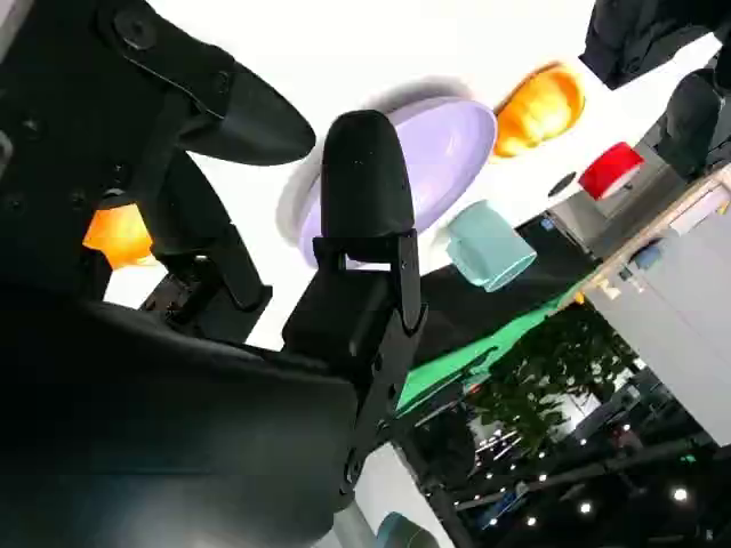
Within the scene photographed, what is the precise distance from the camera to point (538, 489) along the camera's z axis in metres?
4.417

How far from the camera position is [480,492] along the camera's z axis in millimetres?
4672

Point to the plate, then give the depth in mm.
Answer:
(448,153), 408 mm

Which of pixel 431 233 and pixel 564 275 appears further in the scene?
pixel 564 275

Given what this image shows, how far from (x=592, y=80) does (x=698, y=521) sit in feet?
15.104

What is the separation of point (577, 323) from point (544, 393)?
28.59 inches

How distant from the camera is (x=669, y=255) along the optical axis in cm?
218.7

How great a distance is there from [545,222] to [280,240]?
1.104 meters

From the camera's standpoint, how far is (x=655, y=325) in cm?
242.4

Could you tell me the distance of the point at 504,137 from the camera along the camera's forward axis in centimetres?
41.8

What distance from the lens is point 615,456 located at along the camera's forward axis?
4149 millimetres

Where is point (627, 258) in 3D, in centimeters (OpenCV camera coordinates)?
(128.1, -9.9, 217.7)

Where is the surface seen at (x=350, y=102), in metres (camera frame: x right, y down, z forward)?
(-0.010, -0.114, 0.287)

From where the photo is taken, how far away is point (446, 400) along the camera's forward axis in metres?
1.482

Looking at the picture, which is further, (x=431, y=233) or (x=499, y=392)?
(x=499, y=392)

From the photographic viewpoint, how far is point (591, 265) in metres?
1.266

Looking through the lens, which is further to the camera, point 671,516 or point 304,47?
point 671,516

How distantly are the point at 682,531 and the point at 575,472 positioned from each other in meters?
0.884
